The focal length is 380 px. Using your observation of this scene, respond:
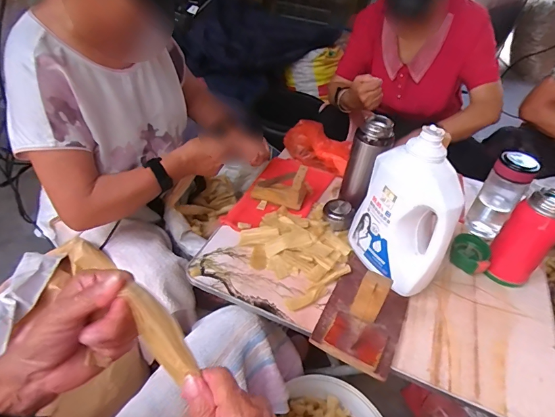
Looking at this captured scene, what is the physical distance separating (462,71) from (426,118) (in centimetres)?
18.7

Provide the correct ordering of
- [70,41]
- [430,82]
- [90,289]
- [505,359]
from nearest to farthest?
[90,289]
[505,359]
[70,41]
[430,82]

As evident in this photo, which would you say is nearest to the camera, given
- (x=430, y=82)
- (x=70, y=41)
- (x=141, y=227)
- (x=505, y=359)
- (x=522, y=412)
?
(x=522, y=412)

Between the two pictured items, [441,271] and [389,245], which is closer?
[389,245]

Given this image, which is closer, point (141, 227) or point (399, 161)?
point (399, 161)

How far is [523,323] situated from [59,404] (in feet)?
2.42

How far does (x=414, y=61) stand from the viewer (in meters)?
1.21

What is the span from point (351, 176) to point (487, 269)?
0.992ft

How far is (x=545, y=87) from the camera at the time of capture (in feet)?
4.20

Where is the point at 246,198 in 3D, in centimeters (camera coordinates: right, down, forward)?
(-7.0, -2.2, 83.7)

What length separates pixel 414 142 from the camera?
56.1cm

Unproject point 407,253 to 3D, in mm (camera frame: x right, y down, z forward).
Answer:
(210, 72, 626)

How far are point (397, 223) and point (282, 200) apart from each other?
0.942ft

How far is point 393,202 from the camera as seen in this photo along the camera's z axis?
595 millimetres

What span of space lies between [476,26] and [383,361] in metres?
1.00

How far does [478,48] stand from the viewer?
1093 mm

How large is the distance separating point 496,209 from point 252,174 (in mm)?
567

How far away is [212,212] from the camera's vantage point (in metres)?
0.93

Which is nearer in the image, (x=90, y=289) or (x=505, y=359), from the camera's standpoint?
(x=90, y=289)

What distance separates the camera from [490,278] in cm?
71.0

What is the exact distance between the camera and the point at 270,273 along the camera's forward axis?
0.68 m

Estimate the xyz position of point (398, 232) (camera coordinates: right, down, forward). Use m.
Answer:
(0.190, 0.038, 0.611)

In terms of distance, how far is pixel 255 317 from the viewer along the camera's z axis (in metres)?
0.66
